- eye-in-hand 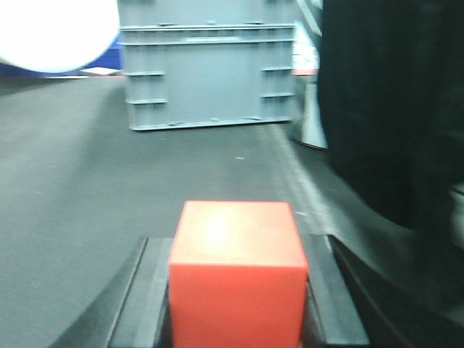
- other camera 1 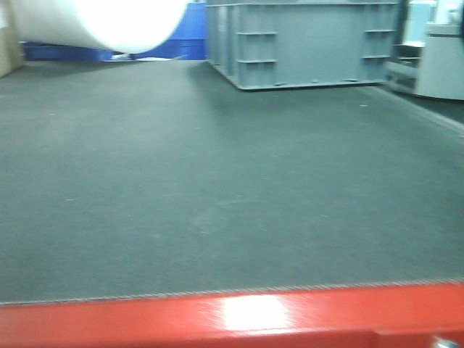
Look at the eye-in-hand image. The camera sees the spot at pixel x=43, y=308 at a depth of 38.6 centimeters.
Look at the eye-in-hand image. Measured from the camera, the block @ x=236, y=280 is 8.4 centimeters away.
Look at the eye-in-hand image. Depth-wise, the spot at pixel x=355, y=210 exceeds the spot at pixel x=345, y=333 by 47.8 centimeters.
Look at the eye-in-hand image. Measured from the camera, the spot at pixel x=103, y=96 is 114.1 centimeters away.
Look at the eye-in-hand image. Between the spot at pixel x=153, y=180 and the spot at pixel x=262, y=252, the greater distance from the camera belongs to the spot at pixel x=153, y=180.
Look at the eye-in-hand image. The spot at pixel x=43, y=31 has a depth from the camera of 117.9 centimeters.
